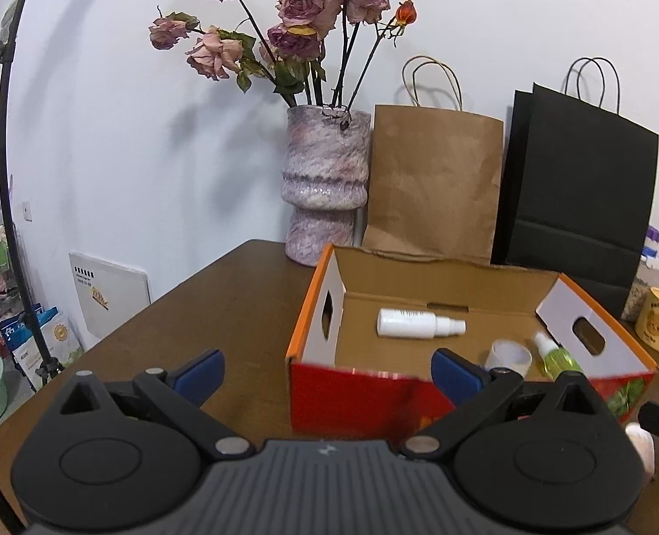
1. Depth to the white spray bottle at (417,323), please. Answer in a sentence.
The range from the camera to the white spray bottle at (417,323) is 32.2 cm.
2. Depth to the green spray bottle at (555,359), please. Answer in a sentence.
The range from the camera to the green spray bottle at (555,359) is 26.1 cm.
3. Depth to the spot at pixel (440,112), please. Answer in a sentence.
The range from the camera to the spot at pixel (440,112) is 42.5 cm.
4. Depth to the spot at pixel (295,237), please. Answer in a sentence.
The range from the camera to the spot at pixel (295,237) is 50.0 cm.
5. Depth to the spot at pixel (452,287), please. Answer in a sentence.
The range from the camera to the spot at pixel (452,287) is 39.4 cm.
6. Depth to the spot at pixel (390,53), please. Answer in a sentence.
The range from the camera to the spot at pixel (390,53) is 45.1 cm.
